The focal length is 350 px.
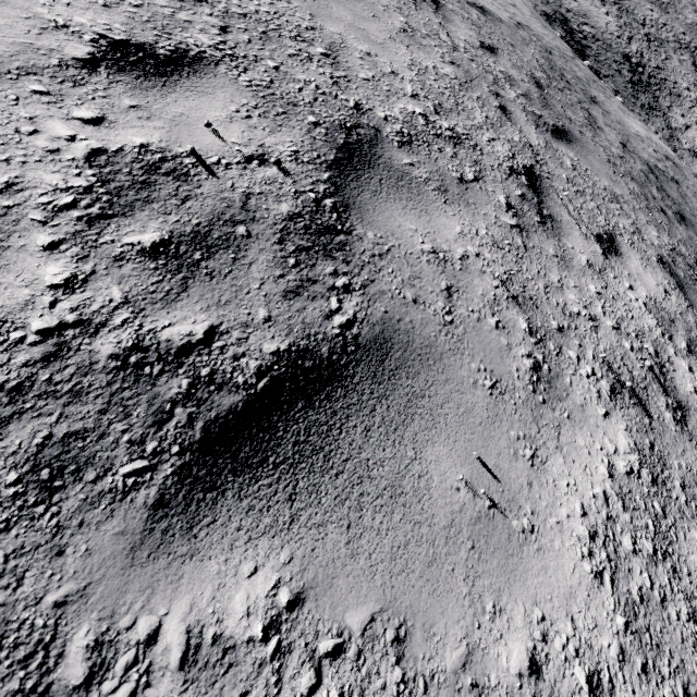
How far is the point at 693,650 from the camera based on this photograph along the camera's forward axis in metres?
1.49

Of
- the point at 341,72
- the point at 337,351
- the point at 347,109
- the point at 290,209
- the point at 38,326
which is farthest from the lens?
the point at 341,72

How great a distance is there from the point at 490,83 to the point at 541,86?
7.87 feet

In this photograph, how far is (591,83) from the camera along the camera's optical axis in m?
10.8

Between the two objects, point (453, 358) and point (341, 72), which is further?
point (341, 72)

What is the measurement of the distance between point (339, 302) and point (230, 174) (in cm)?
81

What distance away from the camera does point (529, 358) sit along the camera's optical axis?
2041mm

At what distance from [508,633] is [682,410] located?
2286 millimetres

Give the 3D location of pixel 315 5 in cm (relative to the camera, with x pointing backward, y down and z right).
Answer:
(-305, -300, -29)

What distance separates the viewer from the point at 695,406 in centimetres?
258

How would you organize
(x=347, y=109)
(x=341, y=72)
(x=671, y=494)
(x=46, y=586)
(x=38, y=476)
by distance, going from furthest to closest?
(x=341, y=72), (x=347, y=109), (x=671, y=494), (x=38, y=476), (x=46, y=586)

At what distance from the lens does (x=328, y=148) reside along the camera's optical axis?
2.09 meters

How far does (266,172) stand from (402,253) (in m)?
0.82

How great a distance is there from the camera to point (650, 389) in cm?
245

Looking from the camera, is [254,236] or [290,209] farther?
[290,209]

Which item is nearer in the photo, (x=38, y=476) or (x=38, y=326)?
(x=38, y=476)

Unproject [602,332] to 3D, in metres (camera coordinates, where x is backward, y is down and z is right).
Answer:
(-2.59, -0.12, 1.89)

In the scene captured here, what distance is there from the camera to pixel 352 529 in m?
1.15

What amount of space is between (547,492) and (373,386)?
3.19 ft

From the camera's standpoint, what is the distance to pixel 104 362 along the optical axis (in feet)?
3.52

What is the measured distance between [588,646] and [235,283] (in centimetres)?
194

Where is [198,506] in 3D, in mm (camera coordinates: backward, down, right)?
(-1004, 456, -431)

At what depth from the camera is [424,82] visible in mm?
3359
